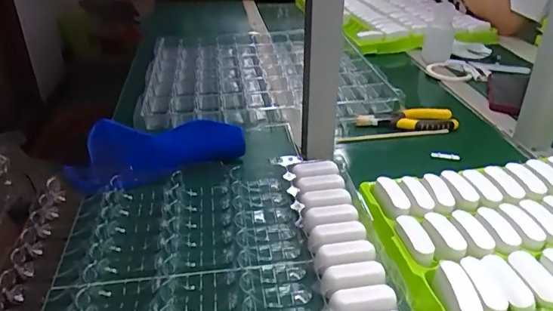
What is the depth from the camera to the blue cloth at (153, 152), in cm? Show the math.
Opposite edges: (62, 169), (245, 140)
Actual span across the view ≈ 26.7 cm
Span in pixels = √((245 - 62)² + (169 - 140)²) = 185 px
Focal length ≈ 460 px
Depth = focal length × actual span / span in pixels = 460 × 26.7 / 185 = 66.4 cm
